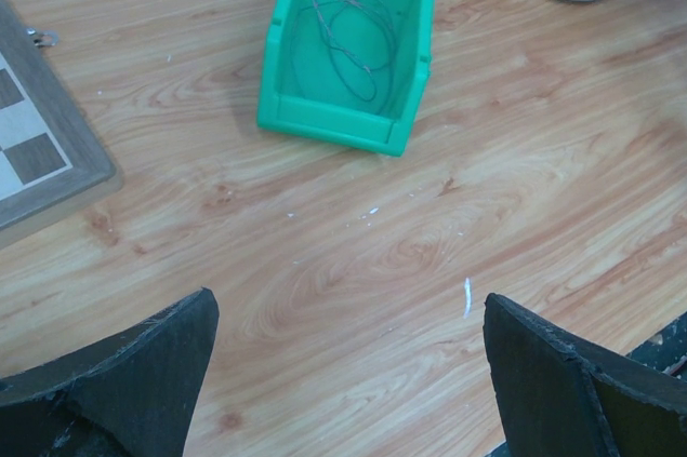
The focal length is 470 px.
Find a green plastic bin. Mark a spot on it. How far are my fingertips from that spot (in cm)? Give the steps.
Where the fingertips would meet: at (348, 303), depth ≈ 14.9 cm
Green plastic bin: at (345, 76), depth ≈ 42.9 cm
Ahead = object depth - fingertip depth = 42.9 - 14.9 = 28.0 cm
Right of the fingertips ≈ -0.5 cm
Down from the fingertips ≈ -17.6 cm
Total distance = √(ahead² + right² + down²) = √(28.0² + (-0.5)² + (-17.6)²) = 33.1 cm
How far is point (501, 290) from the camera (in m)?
0.40
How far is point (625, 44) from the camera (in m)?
0.52
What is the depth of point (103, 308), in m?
0.33
